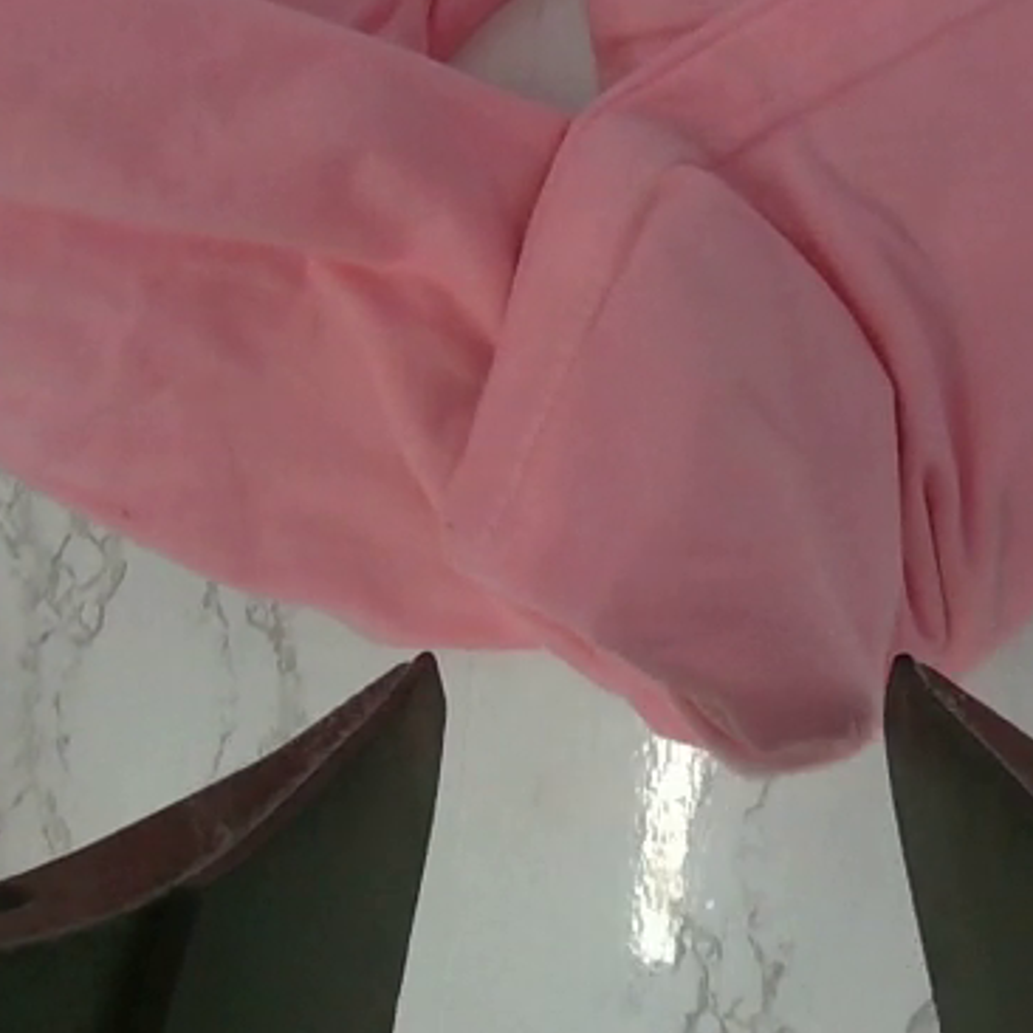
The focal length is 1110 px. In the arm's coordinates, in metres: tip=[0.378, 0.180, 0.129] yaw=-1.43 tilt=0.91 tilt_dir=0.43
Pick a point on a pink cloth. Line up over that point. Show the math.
Pink cloth: pixel (740, 382)
Where the gripper would land: (733, 664)
Offset right in the image ≈ -0.009 m
Offset up in the image ≈ 0.051 m
Image right, in the arm's axes = (cos(yaw), sin(yaw)) = (cos(-1.43), sin(-1.43)) = (0.140, -0.990)
Image up, in the arm's axes = (-sin(yaw), cos(yaw)) = (0.990, 0.140)
Move = offset right × image right + offset up × image up = -0.009 × (0.140, -0.990) + 0.051 × (0.990, 0.140) = (0.049, 0.016) m
Target = tip + move = (0.378, 0.180) + (0.049, 0.016) = (0.427, 0.196) m
Distance to move = √(0.049² + 0.016²) = 0.052 m
Lined up already (within 0.02 m)? 0.052 ≥ 0.02, so no
